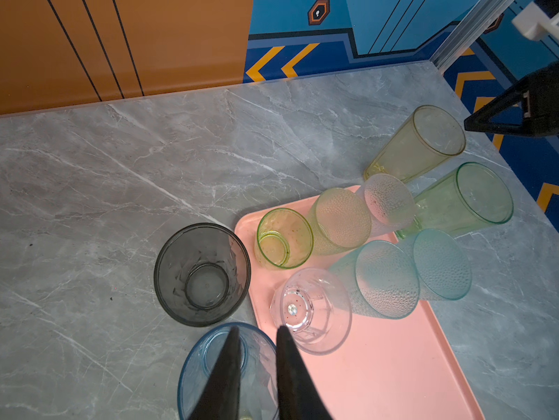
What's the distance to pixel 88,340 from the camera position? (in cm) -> 27.0 centimeters.
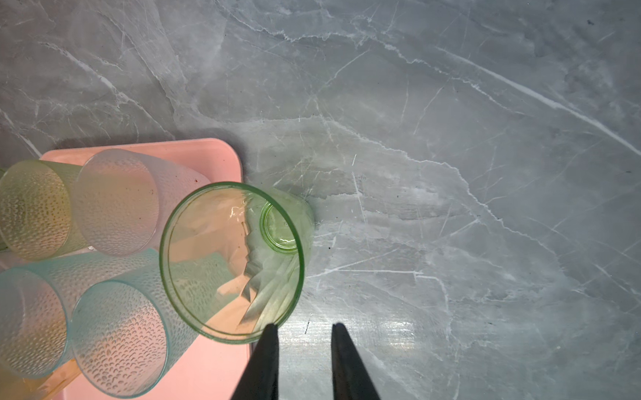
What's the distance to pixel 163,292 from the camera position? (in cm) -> 17.3 centimeters.
